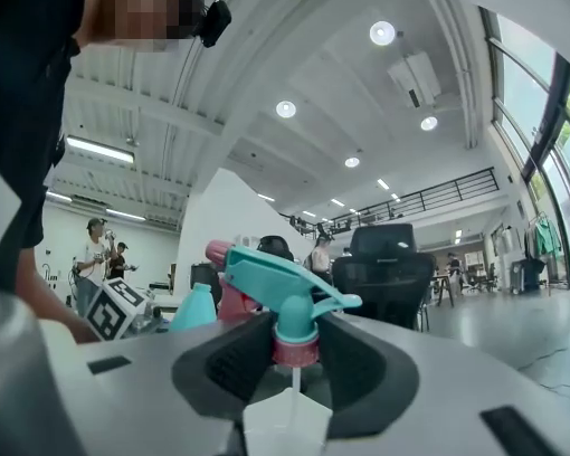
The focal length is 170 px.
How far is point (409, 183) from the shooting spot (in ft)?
15.133

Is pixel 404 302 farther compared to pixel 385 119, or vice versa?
pixel 385 119

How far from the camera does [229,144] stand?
1.925 meters

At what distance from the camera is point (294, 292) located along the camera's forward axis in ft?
0.317

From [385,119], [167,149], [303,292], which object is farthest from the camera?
[385,119]

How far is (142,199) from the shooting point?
3584 millimetres

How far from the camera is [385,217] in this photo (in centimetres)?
534.8

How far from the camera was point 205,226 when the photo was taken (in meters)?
3.226

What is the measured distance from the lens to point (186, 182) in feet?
10.392

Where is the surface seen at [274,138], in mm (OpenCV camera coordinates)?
(-335, -2652, 4638)

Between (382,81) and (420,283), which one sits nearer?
(420,283)

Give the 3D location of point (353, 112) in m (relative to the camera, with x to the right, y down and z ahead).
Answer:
(1.810, -3.133, 3.807)

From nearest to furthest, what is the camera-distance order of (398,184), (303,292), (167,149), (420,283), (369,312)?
(303,292), (420,283), (369,312), (167,149), (398,184)

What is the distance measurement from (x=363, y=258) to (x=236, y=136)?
1860mm

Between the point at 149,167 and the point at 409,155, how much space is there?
22.651 feet

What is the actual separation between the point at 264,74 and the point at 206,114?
956 mm

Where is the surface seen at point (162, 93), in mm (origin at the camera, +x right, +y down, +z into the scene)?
(-1373, -1474, 1351)

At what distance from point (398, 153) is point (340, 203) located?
114.57 inches

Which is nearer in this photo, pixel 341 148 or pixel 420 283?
pixel 420 283

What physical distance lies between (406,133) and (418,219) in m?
2.739

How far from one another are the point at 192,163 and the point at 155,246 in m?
2.941

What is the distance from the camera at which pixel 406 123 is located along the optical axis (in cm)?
379.0

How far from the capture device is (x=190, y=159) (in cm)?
250.1
